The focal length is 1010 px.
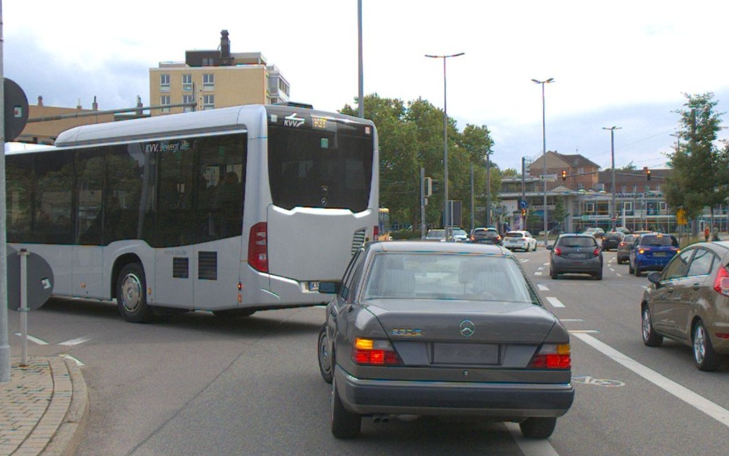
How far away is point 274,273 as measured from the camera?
1426 centimetres

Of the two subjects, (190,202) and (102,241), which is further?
(102,241)

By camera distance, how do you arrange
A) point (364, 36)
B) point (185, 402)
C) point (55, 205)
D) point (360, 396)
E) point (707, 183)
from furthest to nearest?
point (707, 183)
point (364, 36)
point (55, 205)
point (185, 402)
point (360, 396)

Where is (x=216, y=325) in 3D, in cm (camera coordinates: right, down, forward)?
(-236, 148, 1621)

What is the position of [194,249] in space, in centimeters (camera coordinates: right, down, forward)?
(-254, 31, 1522)

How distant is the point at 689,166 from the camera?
4090cm

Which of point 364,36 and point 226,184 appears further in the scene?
point 364,36

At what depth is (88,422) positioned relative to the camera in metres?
7.98

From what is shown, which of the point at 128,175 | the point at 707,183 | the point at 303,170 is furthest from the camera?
the point at 707,183

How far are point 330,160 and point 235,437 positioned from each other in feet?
25.5

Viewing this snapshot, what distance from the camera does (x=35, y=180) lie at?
64.6 ft

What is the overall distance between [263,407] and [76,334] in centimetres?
651

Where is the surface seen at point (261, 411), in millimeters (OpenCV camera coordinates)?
(-880, 1494, 8662)

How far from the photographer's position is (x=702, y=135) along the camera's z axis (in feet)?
135

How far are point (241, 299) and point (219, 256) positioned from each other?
0.75 meters

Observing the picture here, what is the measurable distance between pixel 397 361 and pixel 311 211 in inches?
322

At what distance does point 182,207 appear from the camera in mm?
16239

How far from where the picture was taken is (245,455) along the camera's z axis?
6995 millimetres

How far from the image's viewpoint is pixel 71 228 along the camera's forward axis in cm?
1929

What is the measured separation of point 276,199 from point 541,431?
747cm

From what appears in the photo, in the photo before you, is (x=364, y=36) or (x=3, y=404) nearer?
(x=3, y=404)

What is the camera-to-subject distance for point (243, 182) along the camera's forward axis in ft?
49.3

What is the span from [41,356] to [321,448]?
20.5ft
